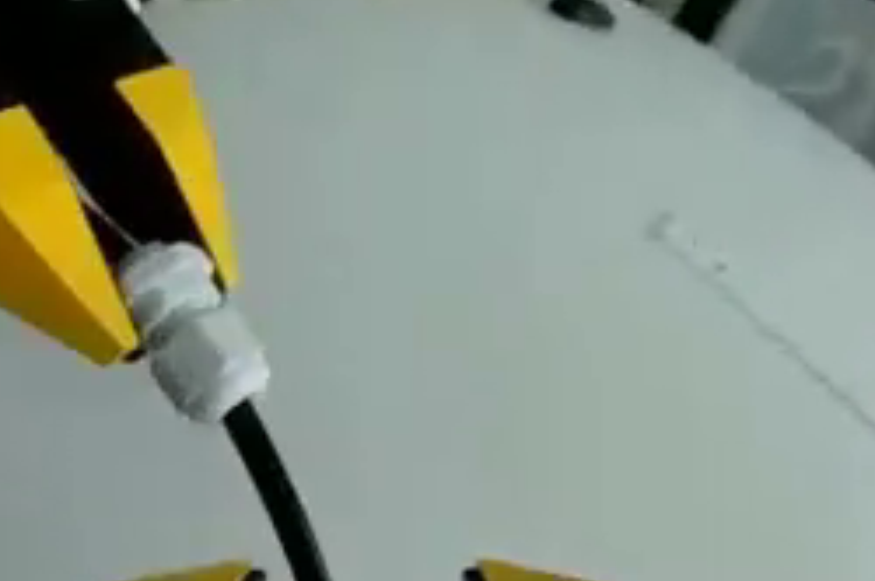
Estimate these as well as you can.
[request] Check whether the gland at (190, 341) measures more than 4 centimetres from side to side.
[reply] No.
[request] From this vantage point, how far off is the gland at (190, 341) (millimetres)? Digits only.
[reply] 120
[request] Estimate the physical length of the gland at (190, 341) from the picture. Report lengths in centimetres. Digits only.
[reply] 3.1
